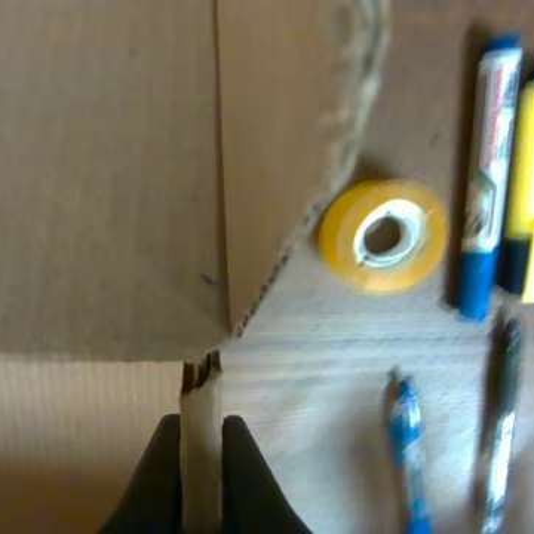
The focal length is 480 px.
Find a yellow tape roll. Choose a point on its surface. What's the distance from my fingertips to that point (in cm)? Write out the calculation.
Where the fingertips would meet: at (209, 439), depth ≈ 9.5 cm
Yellow tape roll: at (384, 272), depth ≈ 23.2 cm
Forward = object depth − fingertip depth = 23.2 − 9.5 = 13.7 cm
Right of the fingertips ≈ 8.3 cm
Down from the fingertips ≈ -3.2 cm
Total distance = √(forward² + right² + down²) = √(13.7² + 8.3² + (-3.2)²) = 16.3 cm
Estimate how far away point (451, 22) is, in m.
0.230
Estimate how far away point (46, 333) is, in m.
0.135
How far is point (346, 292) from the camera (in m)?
0.250
